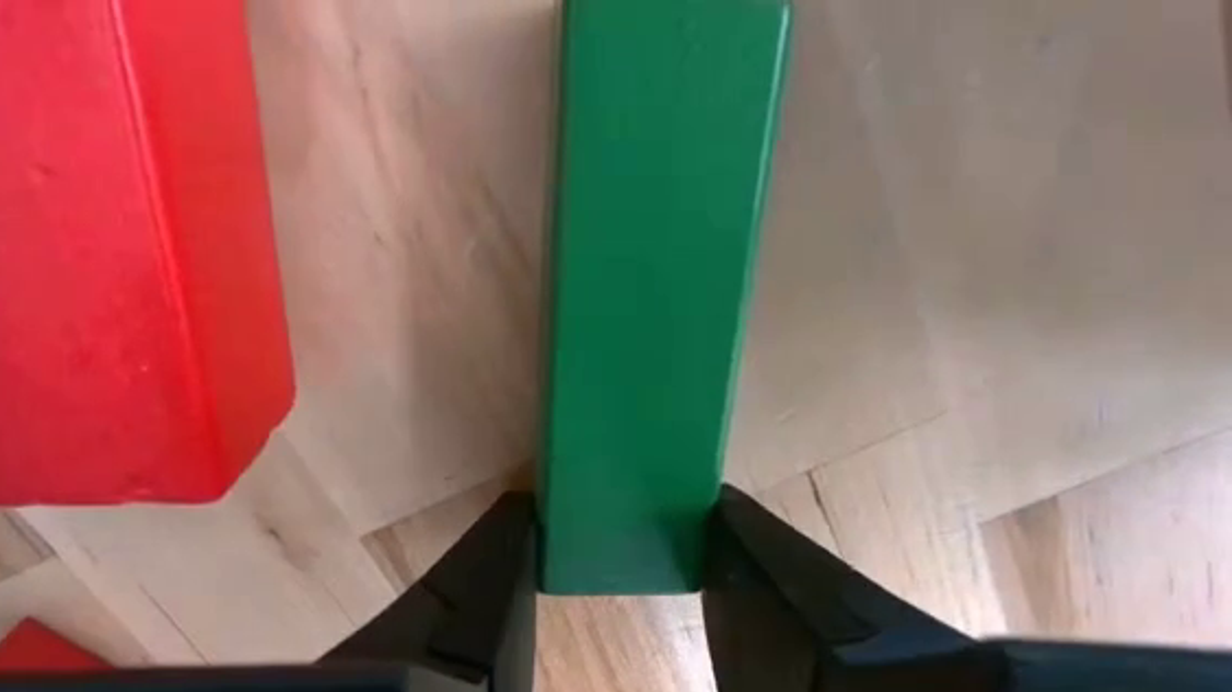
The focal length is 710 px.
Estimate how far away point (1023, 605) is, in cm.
12.3
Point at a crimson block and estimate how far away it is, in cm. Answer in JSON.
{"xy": [73, 241], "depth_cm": 6.1}
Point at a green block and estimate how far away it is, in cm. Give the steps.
Location: (659, 285)
Endpoints: (551, 290), (745, 302)
Apparent span = sqrt((745 - 551)^2 + (302 - 290)^2) = 194 px
Actual span ≈ 2.2 cm
Distance = focal length * actual span / apparent span = 710 * 2.2 / 194 = 8.1 cm
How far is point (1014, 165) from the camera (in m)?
0.094
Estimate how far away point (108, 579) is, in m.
0.113
